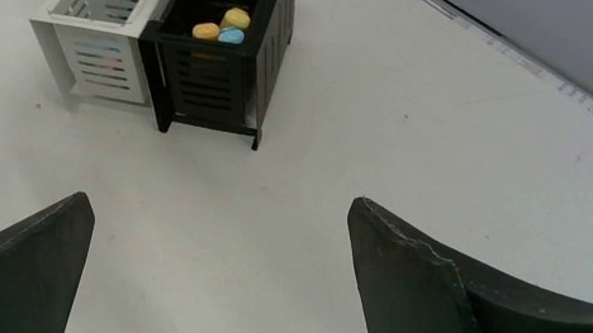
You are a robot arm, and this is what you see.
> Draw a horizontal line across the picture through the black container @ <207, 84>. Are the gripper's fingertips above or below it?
below
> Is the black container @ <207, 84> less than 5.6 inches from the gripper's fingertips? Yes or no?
no
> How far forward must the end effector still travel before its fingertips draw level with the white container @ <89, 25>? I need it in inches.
roughly 11.3 inches
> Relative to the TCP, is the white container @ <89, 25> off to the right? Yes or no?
no
